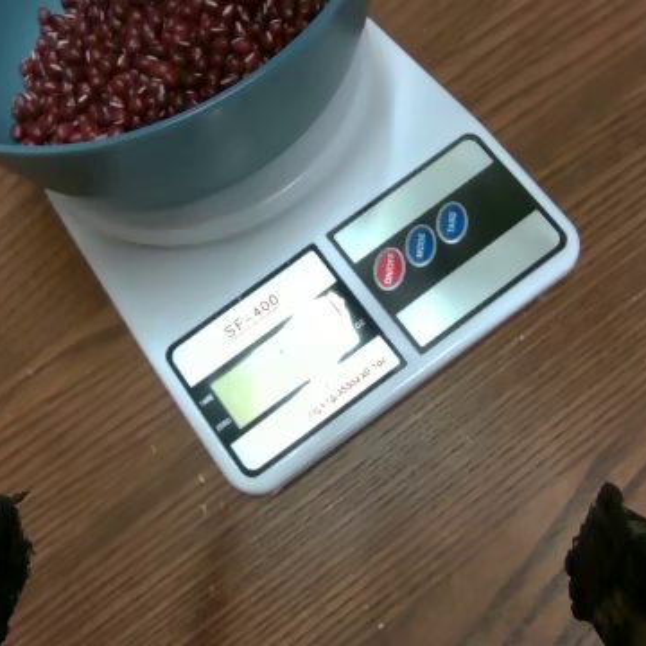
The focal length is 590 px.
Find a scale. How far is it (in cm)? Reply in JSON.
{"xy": [318, 280], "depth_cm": 21.1}
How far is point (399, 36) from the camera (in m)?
0.26
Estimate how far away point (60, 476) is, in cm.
22.4
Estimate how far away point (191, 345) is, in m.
0.21
